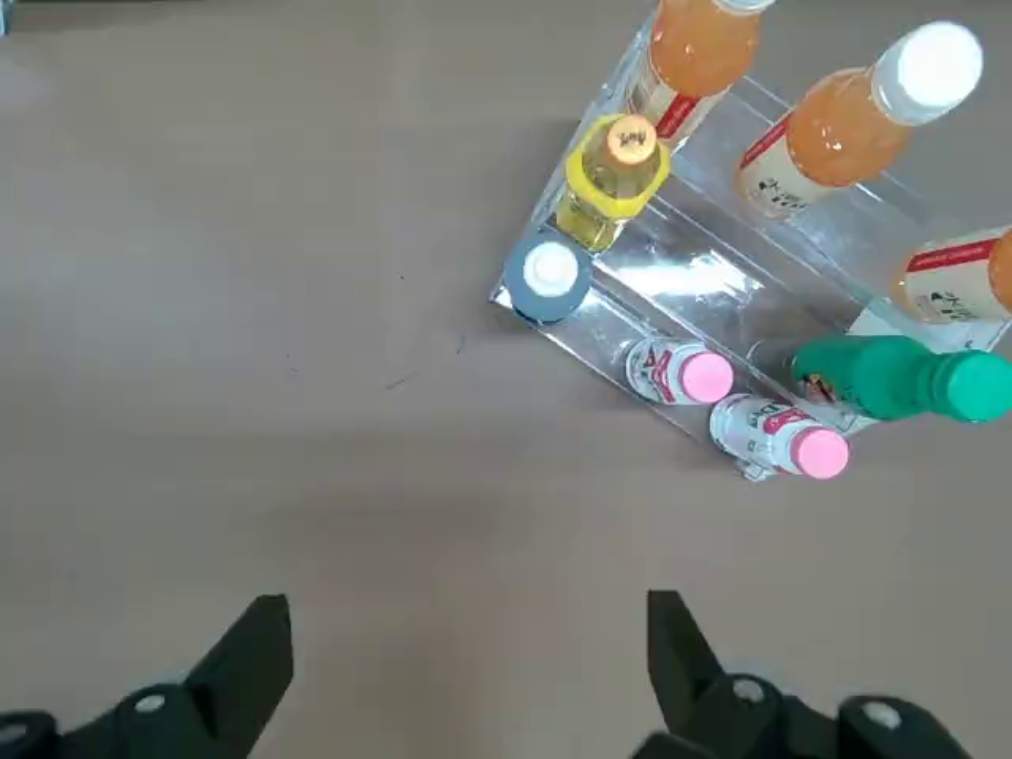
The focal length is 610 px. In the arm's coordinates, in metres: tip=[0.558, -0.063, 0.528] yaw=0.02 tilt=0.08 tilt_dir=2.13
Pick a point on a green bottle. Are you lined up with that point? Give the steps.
Green bottle: pixel (887, 378)
Going straight down, the gripper lands at: (521, 408)
Gap right in the image ~ 0.267 m
Gap up in the image ~ 0.041 m
Image right, in the arm's axes = (cos(yaw), sin(yaw)) = (cos(0.02), sin(0.02)) = (1.000, 0.020)
Image up, in the arm's axes = (-sin(yaw), cos(yaw)) = (-0.020, 1.000)
Move = gap right * image right + gap up * image up = 0.267 * (1.000, 0.020) + 0.041 * (-0.020, 1.000) = (0.266, 0.046) m
Target = tip + move = (0.558, -0.063) + (0.266, 0.046) = (0.824, -0.017) m
Length of the move = sqrt(0.266**2 + 0.046**2) = 0.270 m
Lined up (within 0.02 m)? 0.270 >= 0.02, so no
